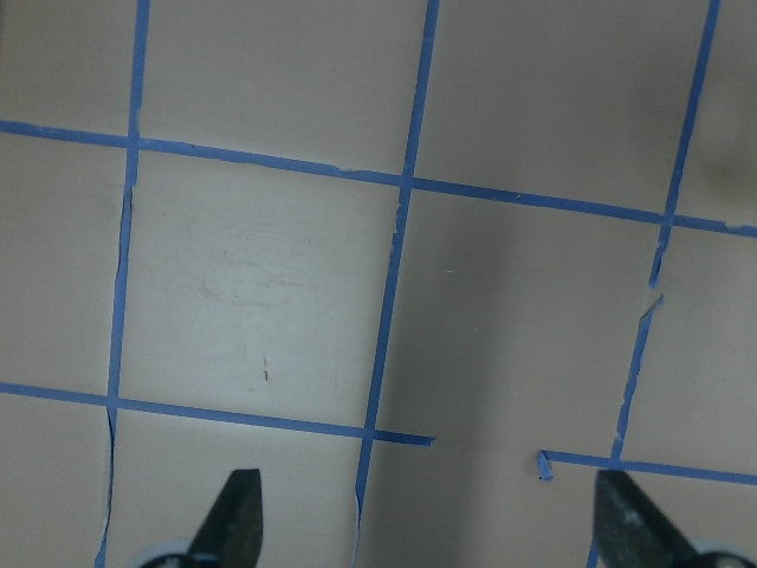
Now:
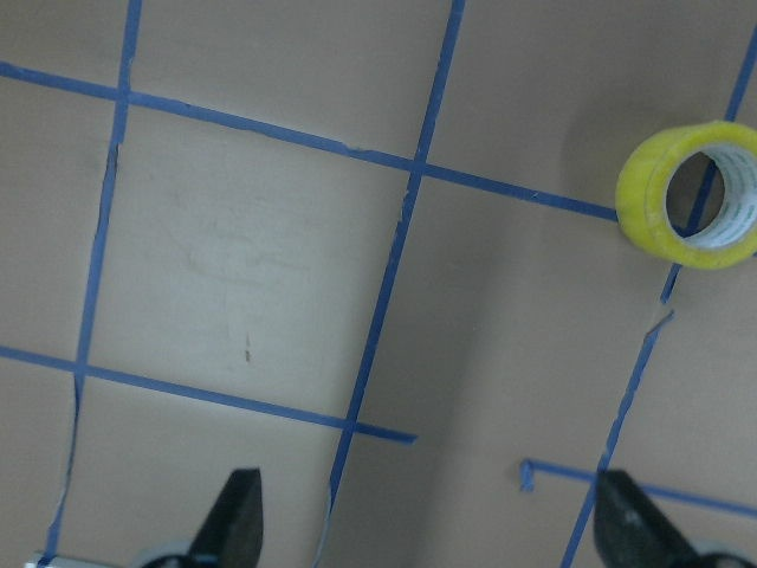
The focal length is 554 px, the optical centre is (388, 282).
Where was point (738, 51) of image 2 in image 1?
[691, 46]
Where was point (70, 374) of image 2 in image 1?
[103, 408]
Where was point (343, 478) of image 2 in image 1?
[367, 486]
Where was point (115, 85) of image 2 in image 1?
[125, 134]
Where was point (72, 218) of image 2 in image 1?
[94, 260]
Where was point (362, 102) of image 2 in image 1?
[350, 127]
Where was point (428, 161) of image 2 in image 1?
[416, 175]
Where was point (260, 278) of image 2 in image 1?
[271, 299]
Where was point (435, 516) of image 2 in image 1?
[460, 516]
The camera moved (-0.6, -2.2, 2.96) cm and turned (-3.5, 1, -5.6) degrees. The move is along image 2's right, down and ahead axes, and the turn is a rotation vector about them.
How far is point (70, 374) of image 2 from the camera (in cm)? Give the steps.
In image 1: (103, 408)
Lens distortion: small
Without the rotation = (103, 408) rotated by (3.5, -1, 5.6) degrees = (84, 345)
Disparity in y = 345 − 374 = -29 px
Pixels from centre = 345 − 282 = 63 px
Depth = (focal length × move down − pixels from centre × move ahead) ÷ disparity = (554 × (-2.2) − 63 × 2.96) ÷ (-29) = (-1218.8 − 186.48) ÷ (-29) = -1405.28 ÷ (-29) = 48.5 cm
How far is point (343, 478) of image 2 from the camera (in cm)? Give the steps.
In image 1: (367, 486)
Lens distortion: small
Without the rotation = (367, 486) rotated by (3.5, -1, 5.6) degrees = (340, 445)
Disparity in y = 445 − 478 = -33 px
Pixels from centre = 445 − 282 = 163 px
Depth = (focal length × move down − pixels from centre × move ahead) ÷ disparity = (554 × (-2.2) − 163 × 2.96) ÷ (-33) = (-1218.8 − 482.48) ÷ (-33) = -1701.28 ÷ (-33) = 51.6 cm
